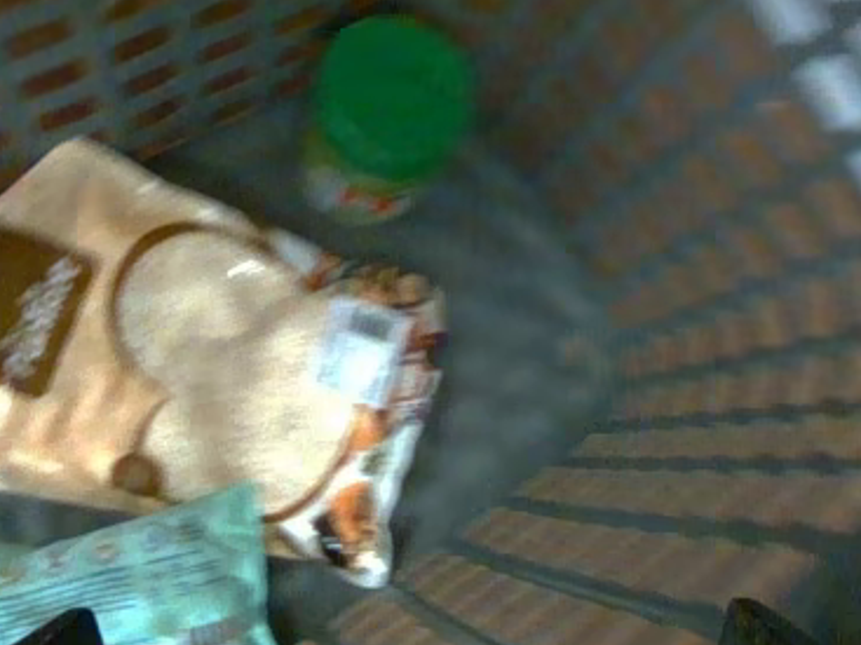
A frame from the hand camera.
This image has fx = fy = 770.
Input: Distance of the ribbed green lid from the lens?
(a) 57.0 cm (b) 32.5 cm (c) 100.1 cm (d) 175.6 cm
Output: b
Input: the ribbed green lid, width
(a) 14.9 cm (b) 6.8 cm (c) 32.8 cm (d) 71.9 cm
Output: b
